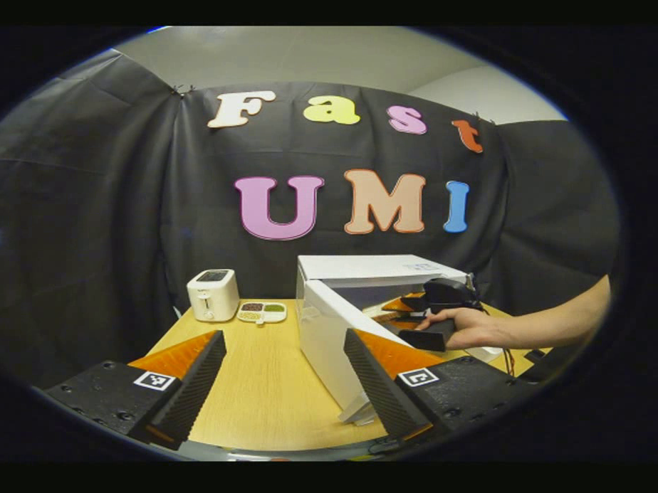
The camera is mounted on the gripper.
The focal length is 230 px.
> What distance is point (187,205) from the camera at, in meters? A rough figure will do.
0.69
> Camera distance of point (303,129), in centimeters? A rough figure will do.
74
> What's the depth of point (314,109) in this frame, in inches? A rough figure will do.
29
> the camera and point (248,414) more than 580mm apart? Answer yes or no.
no
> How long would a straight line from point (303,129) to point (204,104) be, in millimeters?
426
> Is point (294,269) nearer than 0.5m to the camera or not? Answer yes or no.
no
